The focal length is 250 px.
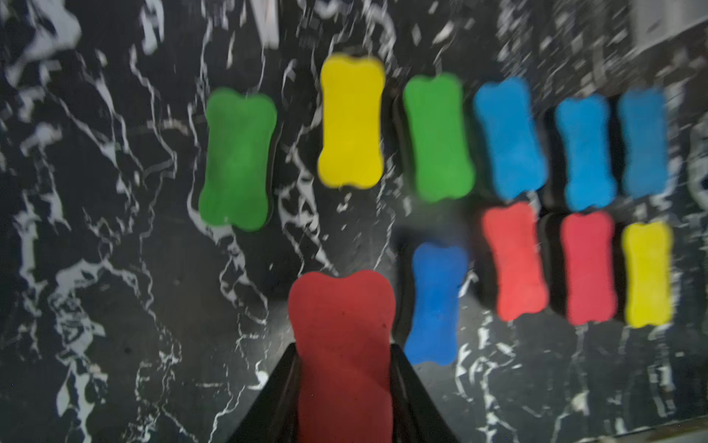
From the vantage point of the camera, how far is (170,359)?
0.498 feet

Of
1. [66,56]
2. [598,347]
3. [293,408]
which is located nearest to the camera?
[293,408]

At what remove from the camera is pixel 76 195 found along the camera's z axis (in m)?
0.140

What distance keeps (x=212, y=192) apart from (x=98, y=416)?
147 millimetres

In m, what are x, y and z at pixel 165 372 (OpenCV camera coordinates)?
(-0.116, 0.087, 0.151)

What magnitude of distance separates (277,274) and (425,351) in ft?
0.342

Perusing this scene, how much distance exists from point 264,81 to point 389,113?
84 mm

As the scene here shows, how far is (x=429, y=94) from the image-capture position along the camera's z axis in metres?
0.153

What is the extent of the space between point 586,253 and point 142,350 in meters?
0.295

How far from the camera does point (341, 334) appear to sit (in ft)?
0.279

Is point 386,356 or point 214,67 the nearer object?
point 386,356

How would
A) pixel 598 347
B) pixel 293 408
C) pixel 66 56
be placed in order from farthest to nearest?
pixel 598 347, pixel 66 56, pixel 293 408

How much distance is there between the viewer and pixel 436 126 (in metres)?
0.155

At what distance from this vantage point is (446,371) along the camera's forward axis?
0.599 feet

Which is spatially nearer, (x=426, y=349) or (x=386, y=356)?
(x=386, y=356)

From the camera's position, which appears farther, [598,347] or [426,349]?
[598,347]

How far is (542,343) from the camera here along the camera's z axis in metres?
0.195

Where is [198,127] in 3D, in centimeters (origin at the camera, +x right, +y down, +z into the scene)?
(-9.6, -5.5, 15.0)

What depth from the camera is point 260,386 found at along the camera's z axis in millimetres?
161

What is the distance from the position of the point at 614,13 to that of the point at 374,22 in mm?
191

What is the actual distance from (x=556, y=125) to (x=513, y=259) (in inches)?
3.64

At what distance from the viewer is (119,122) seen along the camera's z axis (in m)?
0.142

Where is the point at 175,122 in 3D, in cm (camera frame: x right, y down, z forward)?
(-11.0, -5.7, 14.7)
